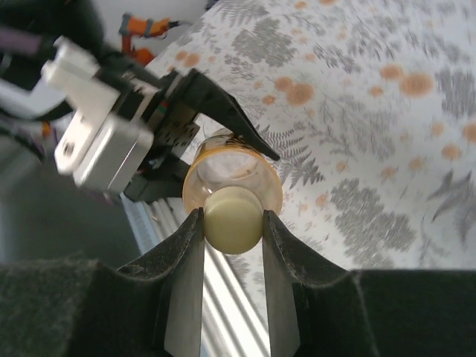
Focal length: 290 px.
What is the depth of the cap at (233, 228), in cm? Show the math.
Physical size: about 3.2 cm
Edge pixels: (233, 186), (233, 253)
Size in pixels = 253 - 186 = 67 px
Distance from the camera = focal length * physical size / size in pixels = 290 * 3.2 / 67 = 13.9 cm
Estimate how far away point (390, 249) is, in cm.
36.3
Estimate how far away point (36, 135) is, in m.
0.754
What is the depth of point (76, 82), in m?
0.129
